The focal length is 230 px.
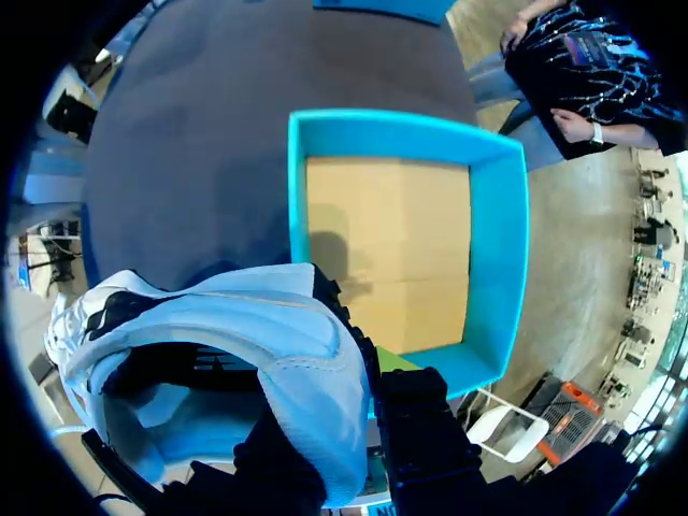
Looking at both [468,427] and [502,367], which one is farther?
[468,427]

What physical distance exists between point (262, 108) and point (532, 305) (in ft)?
6.89

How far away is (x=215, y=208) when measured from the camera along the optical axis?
0.30 m

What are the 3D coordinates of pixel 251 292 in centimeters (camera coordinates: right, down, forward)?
(-5.3, 1.4, 10.1)

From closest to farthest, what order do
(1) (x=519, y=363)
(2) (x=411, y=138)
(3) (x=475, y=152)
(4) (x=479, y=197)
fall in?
(2) (x=411, y=138) → (3) (x=475, y=152) → (4) (x=479, y=197) → (1) (x=519, y=363)

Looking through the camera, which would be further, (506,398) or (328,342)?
(506,398)

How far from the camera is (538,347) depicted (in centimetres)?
162.0

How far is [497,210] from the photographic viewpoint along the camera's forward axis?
30.0 cm

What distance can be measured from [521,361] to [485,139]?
2.24 metres

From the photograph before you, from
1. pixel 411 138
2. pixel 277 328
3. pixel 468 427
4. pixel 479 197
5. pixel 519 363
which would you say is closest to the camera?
pixel 277 328

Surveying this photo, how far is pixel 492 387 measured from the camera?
1584 millimetres

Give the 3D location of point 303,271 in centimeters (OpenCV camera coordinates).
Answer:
(-3.2, 0.4, 12.8)

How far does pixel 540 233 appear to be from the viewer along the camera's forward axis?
1.36 metres

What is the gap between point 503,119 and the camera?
3.701 feet

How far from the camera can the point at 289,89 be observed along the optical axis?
0.936ft

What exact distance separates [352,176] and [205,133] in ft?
0.89

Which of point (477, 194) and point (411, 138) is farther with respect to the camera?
point (477, 194)

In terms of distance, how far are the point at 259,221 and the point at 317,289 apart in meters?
0.25

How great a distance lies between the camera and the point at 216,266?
0.32 m

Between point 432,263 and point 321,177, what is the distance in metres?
0.23

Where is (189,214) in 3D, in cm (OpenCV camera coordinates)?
(-28.4, -8.4, 29.6)

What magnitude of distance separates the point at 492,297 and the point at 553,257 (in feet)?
6.06

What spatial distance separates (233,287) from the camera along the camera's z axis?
10.8 centimetres
